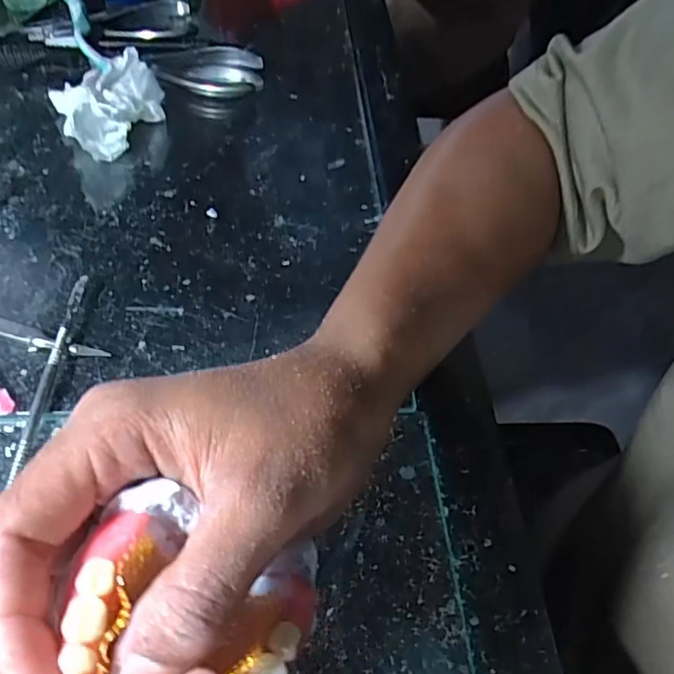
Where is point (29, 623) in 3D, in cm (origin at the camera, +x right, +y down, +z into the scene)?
(-7.0, 6.5, 10.9)

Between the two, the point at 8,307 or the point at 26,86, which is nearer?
the point at 8,307

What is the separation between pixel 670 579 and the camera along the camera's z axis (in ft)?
0.757

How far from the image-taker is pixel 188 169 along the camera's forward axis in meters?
0.369

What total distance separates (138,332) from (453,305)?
0.516 feet

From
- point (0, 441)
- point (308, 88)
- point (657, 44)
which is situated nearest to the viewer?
point (0, 441)

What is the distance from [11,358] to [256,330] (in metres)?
0.124

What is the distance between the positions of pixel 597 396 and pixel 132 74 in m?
1.193

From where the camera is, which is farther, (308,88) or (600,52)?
(308,88)

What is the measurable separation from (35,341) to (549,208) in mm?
255

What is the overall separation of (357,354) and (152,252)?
19.0cm

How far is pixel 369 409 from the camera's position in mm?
161

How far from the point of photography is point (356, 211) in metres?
0.360

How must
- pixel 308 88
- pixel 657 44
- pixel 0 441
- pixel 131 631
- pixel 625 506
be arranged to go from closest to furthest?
pixel 131 631 → pixel 0 441 → pixel 657 44 → pixel 625 506 → pixel 308 88

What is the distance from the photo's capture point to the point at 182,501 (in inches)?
5.43

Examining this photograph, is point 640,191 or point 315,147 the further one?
point 315,147

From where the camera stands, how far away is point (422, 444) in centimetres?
25.7

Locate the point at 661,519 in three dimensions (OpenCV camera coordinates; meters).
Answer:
(0.139, 0.083, 0.247)

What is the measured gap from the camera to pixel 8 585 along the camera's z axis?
0.359ft

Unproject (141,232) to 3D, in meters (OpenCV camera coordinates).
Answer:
(-0.117, -0.056, 0.329)

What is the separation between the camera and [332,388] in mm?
155

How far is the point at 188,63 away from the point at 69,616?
423 millimetres

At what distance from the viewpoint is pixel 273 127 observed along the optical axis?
403 millimetres
